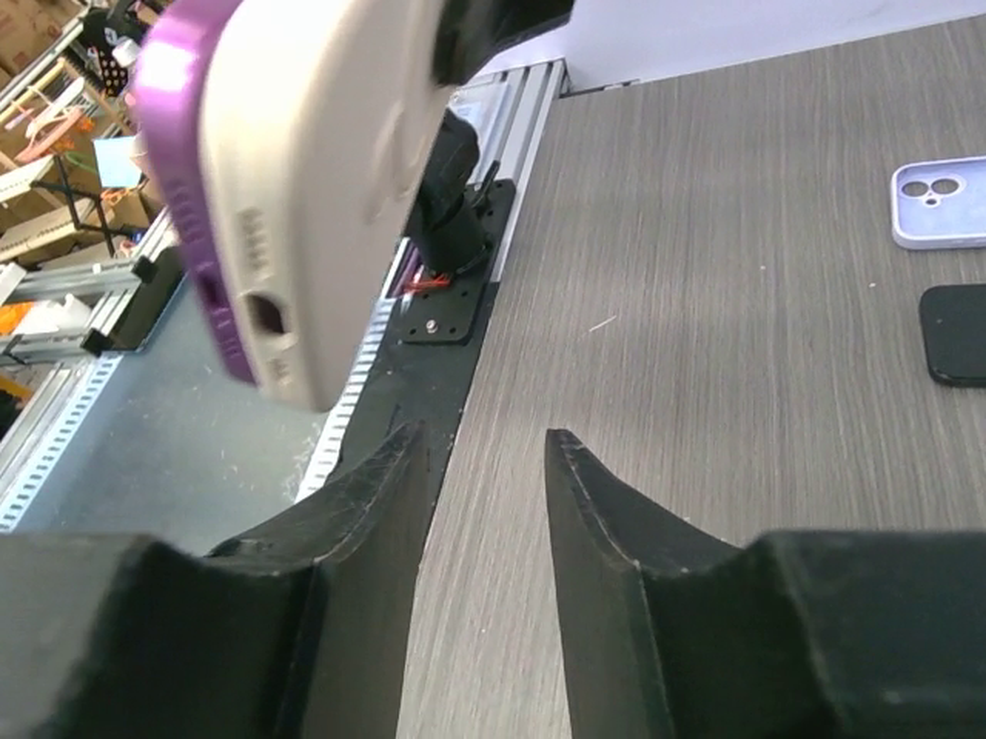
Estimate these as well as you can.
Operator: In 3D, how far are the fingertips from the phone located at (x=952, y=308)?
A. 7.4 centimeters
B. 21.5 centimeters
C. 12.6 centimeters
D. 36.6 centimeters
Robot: D.
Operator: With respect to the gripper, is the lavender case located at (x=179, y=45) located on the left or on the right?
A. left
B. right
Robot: A.
